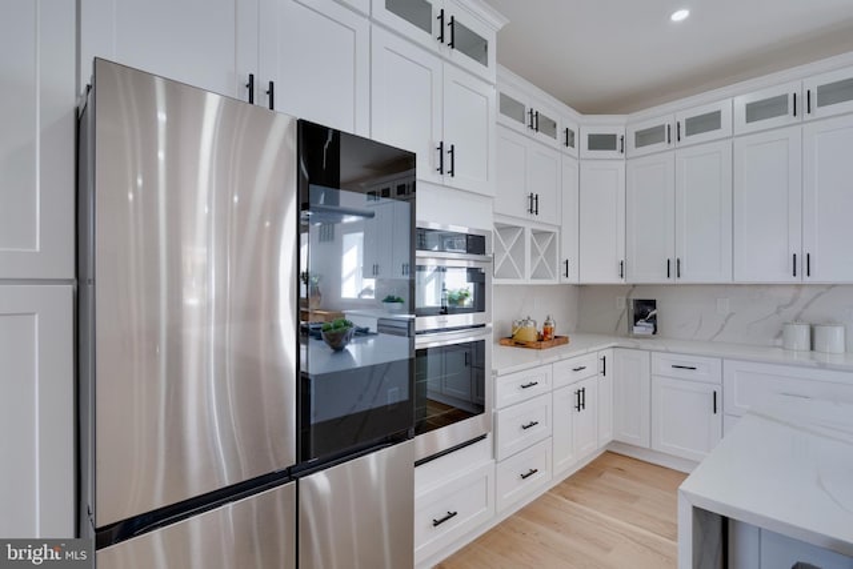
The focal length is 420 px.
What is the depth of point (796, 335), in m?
2.955
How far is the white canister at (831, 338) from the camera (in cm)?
281.4
